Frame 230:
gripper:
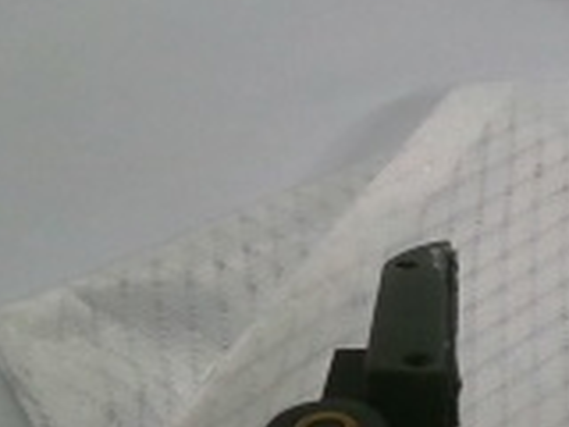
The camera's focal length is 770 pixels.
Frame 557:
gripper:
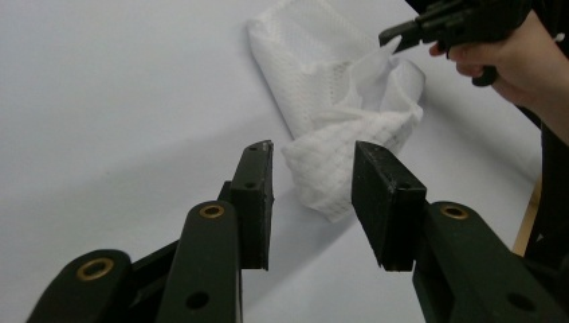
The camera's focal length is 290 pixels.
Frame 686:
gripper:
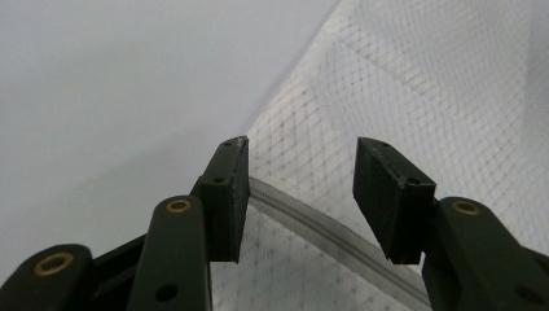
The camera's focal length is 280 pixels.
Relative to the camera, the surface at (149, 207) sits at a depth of thirteen centimetres.
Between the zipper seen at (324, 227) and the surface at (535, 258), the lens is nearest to the surface at (535, 258).
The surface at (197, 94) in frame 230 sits seventeen centimetres from the camera.
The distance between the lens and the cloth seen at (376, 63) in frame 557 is twenty-eight centimetres.
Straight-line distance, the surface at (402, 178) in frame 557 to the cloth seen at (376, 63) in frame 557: twenty-two centimetres.
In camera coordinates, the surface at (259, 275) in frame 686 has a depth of eleven centimetres.
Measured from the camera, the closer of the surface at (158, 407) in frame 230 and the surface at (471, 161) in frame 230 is the surface at (158, 407) in frame 230.
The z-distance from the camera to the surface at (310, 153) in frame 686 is fourteen centimetres.
